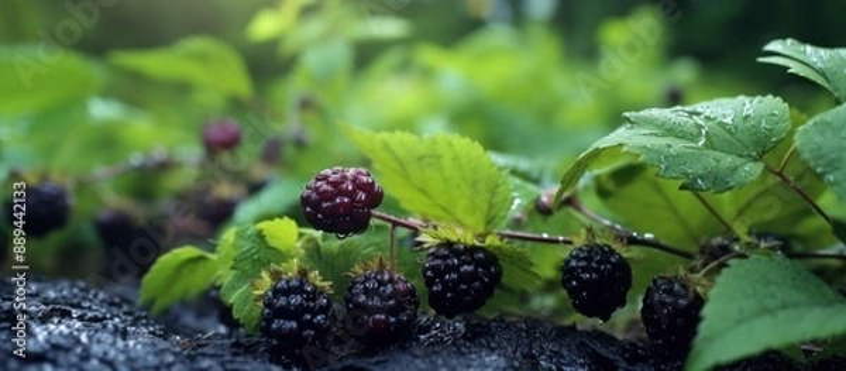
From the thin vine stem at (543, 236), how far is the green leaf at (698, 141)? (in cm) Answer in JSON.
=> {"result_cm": 5.0}
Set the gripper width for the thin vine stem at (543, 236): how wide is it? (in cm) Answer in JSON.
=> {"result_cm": 0.2}
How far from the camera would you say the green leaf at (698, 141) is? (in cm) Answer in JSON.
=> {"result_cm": 30.3}
